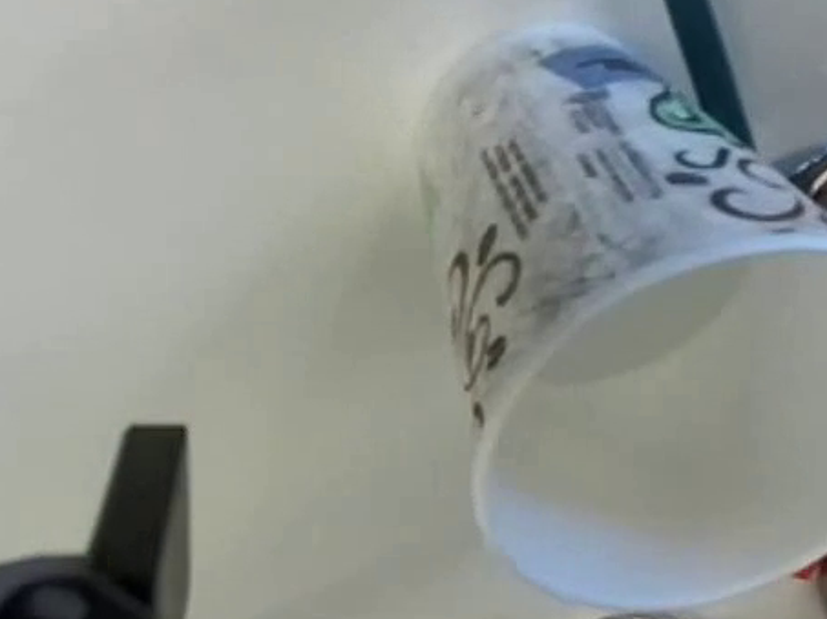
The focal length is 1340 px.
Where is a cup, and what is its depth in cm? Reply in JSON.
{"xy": [709, 366], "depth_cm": 29.1}
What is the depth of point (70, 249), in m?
0.329
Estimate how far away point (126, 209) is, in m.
0.325
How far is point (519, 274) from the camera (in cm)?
24.2
